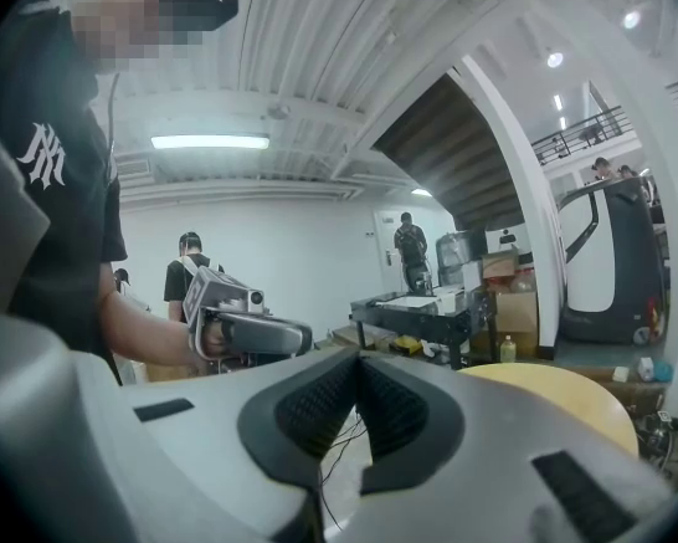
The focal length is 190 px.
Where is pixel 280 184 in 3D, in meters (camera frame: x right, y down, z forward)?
(-0.879, -1.262, 2.547)

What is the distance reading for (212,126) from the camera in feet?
4.92

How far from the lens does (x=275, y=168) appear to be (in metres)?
2.58

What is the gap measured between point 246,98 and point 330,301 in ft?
9.61

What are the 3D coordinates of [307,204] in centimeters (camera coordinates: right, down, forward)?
(-56.2, -116.5, 315.2)

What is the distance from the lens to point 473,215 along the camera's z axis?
2.57 meters

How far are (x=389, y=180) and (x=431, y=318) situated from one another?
287.7cm

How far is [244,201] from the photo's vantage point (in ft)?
8.98

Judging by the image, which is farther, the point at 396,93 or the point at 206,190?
the point at 206,190

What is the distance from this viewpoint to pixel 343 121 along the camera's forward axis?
165.2cm

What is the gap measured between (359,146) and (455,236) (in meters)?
1.64

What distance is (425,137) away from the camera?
180.4 centimetres

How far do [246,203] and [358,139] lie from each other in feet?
6.43

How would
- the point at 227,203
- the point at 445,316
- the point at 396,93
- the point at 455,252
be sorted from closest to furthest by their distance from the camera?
the point at 445,316, the point at 396,93, the point at 455,252, the point at 227,203

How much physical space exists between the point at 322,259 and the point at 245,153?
1982 millimetres

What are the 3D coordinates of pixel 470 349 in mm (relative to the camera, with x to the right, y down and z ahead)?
(1063, 666, 1313)

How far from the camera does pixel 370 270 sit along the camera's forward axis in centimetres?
356.2

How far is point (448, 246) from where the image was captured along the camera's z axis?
215.5 cm

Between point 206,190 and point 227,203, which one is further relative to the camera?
point 227,203

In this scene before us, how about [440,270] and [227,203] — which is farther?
[227,203]

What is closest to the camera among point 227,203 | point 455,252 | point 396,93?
point 396,93

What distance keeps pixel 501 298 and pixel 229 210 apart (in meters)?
3.44

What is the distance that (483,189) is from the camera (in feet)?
6.75
